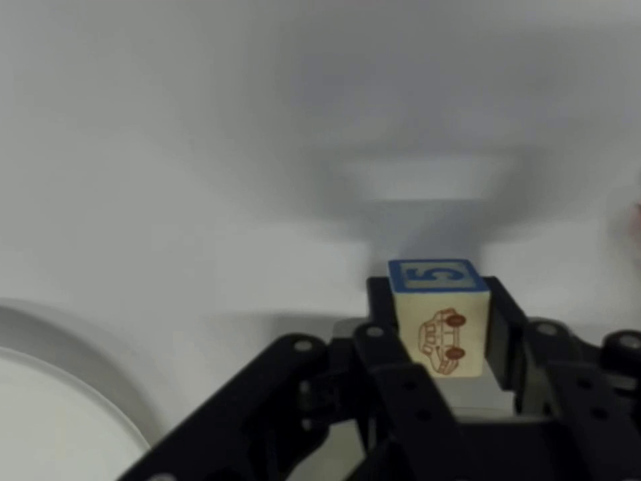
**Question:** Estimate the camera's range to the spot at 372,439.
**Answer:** approximately 10.4 centimeters

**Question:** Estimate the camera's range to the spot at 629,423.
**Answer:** approximately 8.3 centimeters

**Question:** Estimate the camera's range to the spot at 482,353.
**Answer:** approximately 15.3 centimeters

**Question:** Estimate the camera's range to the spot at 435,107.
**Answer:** approximately 16.1 centimeters

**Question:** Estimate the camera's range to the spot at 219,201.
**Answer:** approximately 17.6 centimeters

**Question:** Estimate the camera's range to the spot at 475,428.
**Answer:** approximately 9.1 centimeters

